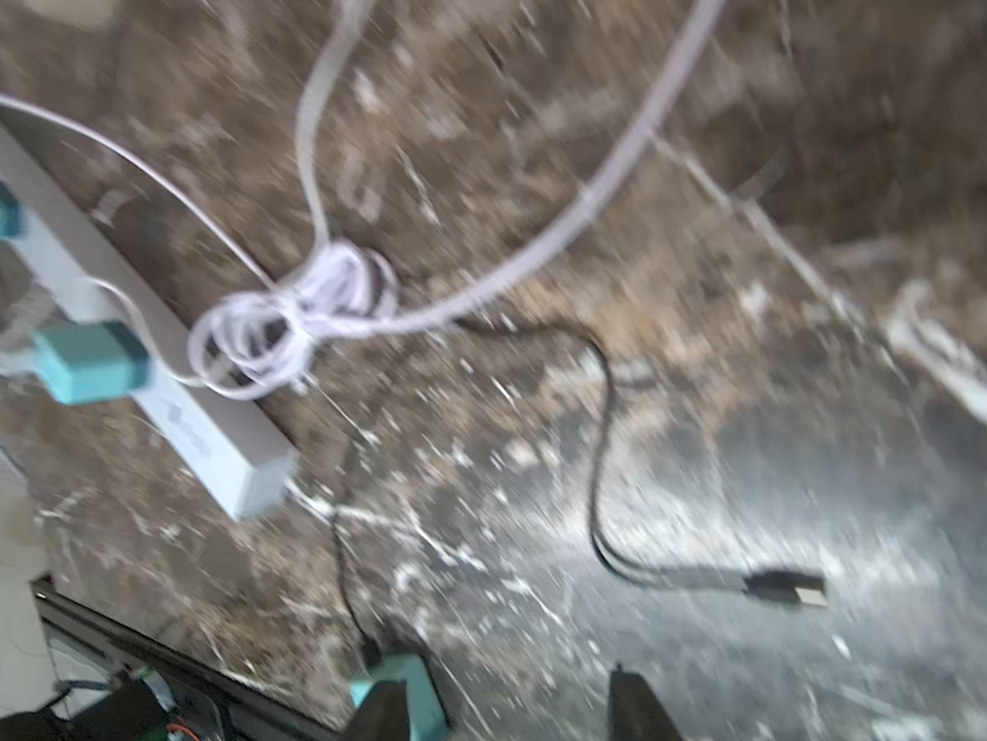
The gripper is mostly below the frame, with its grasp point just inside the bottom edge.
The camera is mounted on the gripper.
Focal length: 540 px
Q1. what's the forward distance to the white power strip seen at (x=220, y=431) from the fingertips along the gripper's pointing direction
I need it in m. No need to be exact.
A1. 0.20 m.

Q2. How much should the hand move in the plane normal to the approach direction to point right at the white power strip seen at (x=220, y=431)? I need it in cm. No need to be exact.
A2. You'd move 16 cm to the left and 6 cm down.

